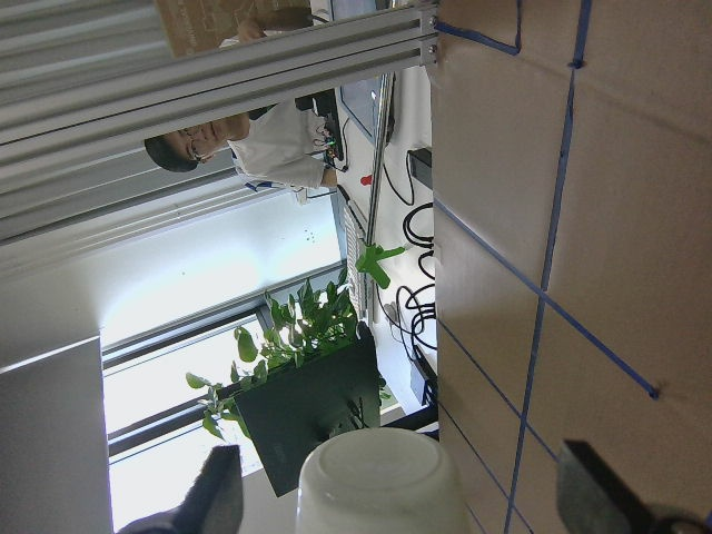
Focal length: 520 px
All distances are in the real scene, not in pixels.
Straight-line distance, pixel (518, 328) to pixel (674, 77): 36.8 cm.
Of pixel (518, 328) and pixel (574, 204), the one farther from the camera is pixel (518, 328).
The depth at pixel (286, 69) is 53.0 cm.
